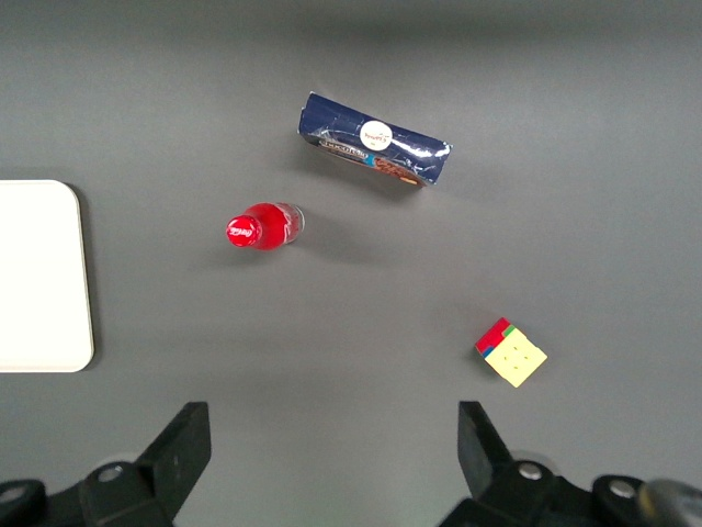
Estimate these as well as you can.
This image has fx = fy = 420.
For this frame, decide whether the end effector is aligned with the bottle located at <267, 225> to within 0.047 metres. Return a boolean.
False
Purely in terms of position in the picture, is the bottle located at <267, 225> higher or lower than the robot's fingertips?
Higher
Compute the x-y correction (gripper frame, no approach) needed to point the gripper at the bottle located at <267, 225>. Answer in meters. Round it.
left by 0.08 and up by 0.06
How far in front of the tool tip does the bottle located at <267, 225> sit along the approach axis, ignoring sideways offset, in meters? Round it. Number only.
0.27
